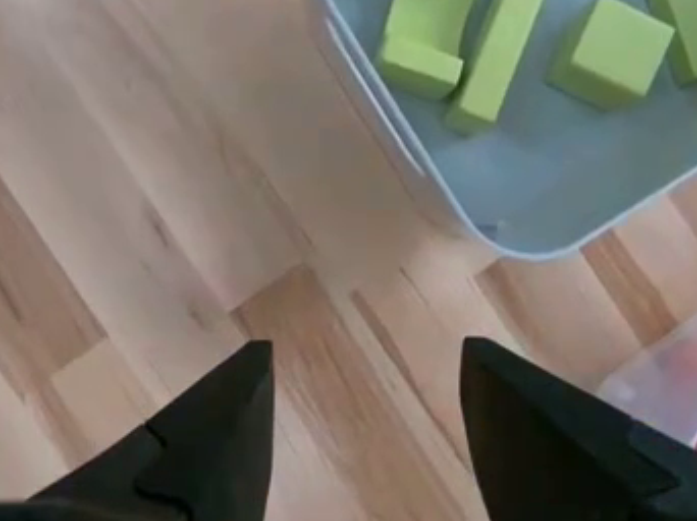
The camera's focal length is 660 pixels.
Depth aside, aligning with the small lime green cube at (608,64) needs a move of 10 centimeters to the right and 4 centimeters up.
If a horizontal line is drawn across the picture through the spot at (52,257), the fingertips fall below it.
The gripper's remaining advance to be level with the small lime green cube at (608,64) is 15 centimeters.
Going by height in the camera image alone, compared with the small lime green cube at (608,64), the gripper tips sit lower.
